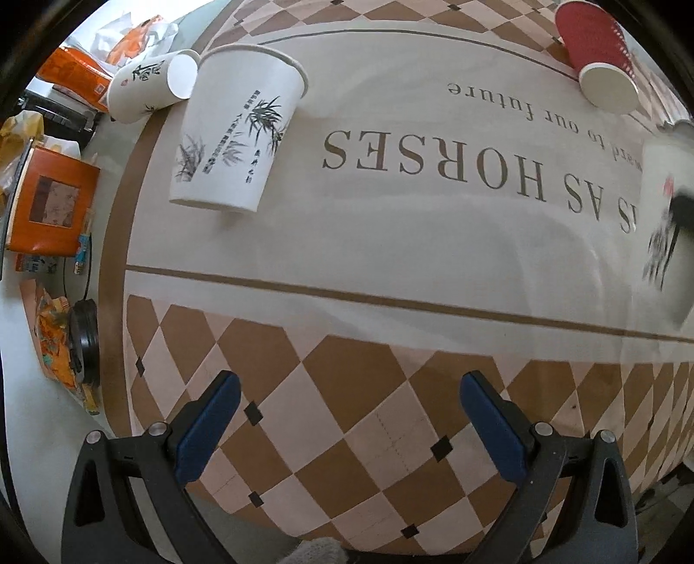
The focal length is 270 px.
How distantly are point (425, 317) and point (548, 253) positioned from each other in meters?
0.089

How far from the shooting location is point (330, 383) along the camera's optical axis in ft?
0.485

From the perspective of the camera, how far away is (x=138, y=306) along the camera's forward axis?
17.4cm

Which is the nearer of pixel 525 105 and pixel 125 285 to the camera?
pixel 525 105

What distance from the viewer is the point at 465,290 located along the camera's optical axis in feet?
0.447

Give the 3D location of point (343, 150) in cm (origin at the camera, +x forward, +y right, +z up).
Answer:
(14.7, -0.3, 8.9)

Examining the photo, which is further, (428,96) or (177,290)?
(177,290)

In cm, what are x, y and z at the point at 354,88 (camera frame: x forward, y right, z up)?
(14.7, 0.4, 14.5)

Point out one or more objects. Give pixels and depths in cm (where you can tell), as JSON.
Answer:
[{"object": "small white cup", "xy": [148, 87]}, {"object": "lettered tablecloth", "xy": [434, 243], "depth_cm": 13.9}]

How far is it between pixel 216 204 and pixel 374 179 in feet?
0.291

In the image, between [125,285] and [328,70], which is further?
[125,285]

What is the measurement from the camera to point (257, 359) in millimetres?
155

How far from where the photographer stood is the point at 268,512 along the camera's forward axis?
155 mm

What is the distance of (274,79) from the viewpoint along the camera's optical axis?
10.1 centimetres

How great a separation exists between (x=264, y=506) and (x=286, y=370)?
0.422 ft

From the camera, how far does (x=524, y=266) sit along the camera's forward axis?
0.427 feet

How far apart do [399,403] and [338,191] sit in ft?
0.419

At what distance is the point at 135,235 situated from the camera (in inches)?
6.92
